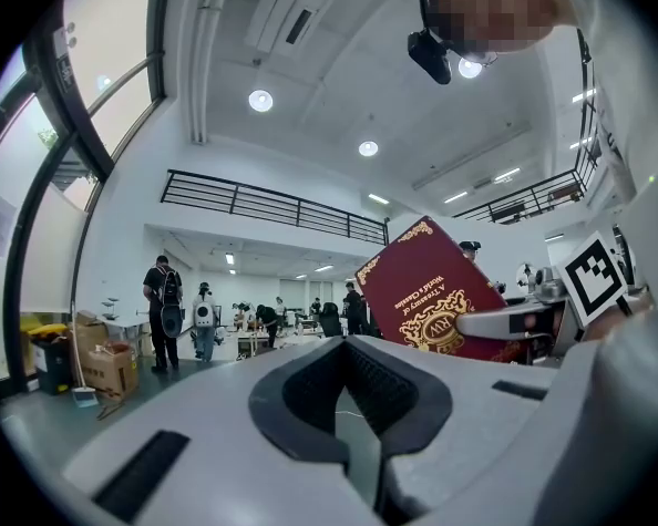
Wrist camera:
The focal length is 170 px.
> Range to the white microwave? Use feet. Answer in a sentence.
I don't see a white microwave.
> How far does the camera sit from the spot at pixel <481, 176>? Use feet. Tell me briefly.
Around 17.5ft.
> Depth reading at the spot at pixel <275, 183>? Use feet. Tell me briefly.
13.3ft.
